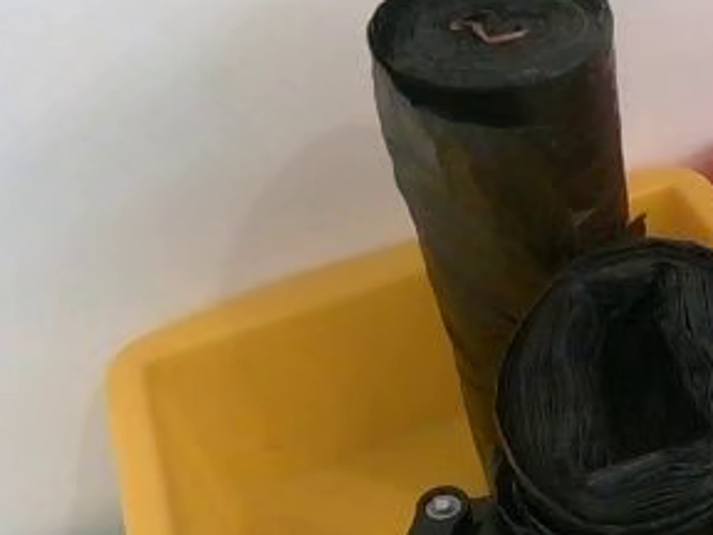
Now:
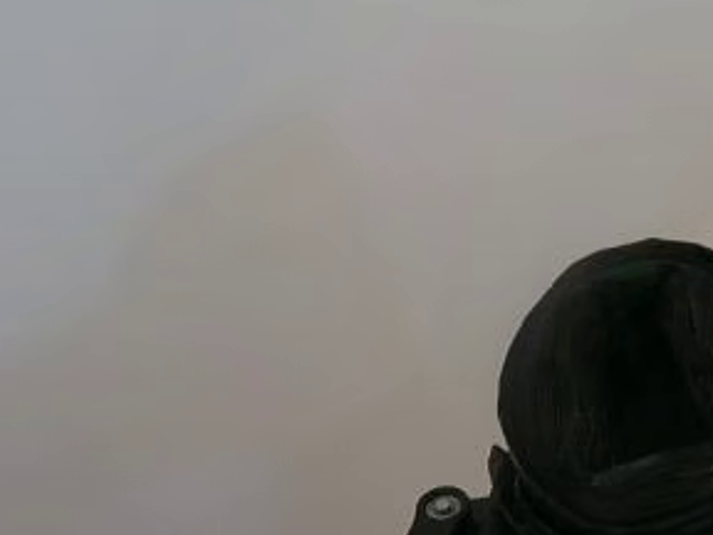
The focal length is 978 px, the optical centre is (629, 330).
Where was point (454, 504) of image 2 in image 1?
on the gripper
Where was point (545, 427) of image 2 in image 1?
moved
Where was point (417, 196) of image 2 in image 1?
out of view
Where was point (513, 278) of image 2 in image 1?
out of view
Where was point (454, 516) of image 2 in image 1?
on the gripper
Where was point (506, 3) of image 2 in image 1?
out of view
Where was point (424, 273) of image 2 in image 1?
out of view
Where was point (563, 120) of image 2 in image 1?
out of view
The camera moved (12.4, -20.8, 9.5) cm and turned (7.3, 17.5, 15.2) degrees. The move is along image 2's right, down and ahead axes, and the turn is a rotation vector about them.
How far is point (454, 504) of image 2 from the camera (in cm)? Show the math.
Match in image 1: it moves with the camera, so can't triangulate
Depth by eye ~ 15.5 cm
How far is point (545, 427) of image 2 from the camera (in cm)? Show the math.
Match in image 1: it moved, so can't triangulate
Depth by eye ~ 14.5 cm
